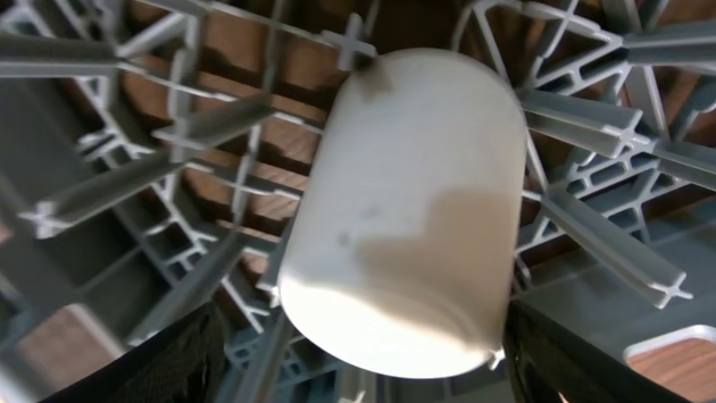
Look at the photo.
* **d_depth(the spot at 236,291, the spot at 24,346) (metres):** 0.08
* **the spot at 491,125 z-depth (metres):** 0.11
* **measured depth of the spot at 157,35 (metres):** 0.16
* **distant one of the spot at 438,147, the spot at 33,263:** spot at 33,263
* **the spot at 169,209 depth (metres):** 0.19
